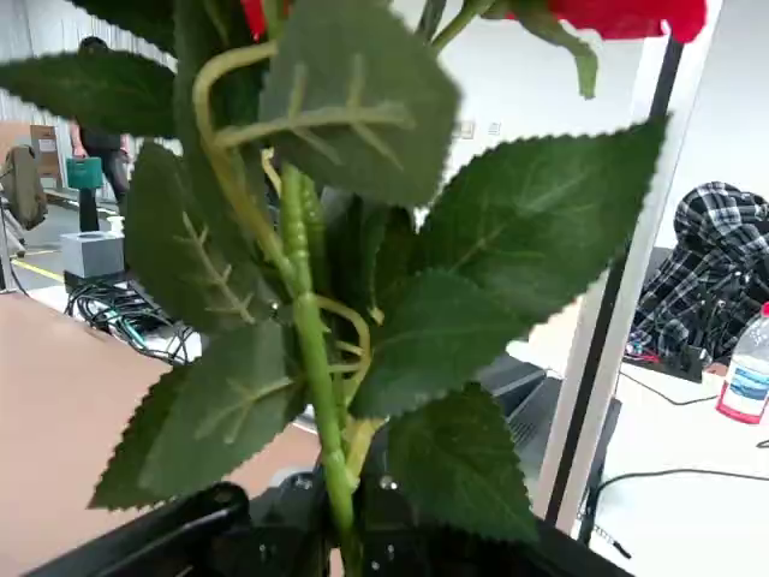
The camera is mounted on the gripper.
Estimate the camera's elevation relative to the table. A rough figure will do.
386 mm

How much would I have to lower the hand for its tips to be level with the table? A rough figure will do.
289 mm

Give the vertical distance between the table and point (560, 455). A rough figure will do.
135 mm

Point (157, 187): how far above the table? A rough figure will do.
374 mm

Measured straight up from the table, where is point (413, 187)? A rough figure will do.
381 mm

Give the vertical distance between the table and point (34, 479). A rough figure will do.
0 mm

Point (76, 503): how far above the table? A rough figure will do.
0 mm

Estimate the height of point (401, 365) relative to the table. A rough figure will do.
353 mm

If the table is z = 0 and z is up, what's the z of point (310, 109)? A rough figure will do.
389 mm

